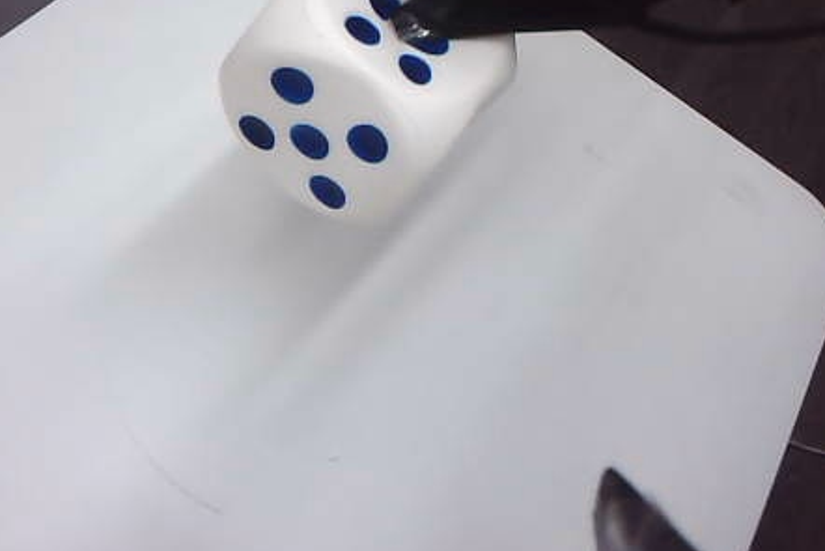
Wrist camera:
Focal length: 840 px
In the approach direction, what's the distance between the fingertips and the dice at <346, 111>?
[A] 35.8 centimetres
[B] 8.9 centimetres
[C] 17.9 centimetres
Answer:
C
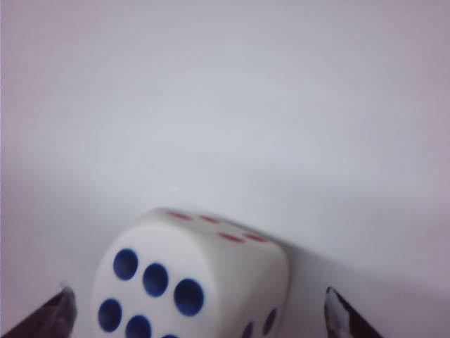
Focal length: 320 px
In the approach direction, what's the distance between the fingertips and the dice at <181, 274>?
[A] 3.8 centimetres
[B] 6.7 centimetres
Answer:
A
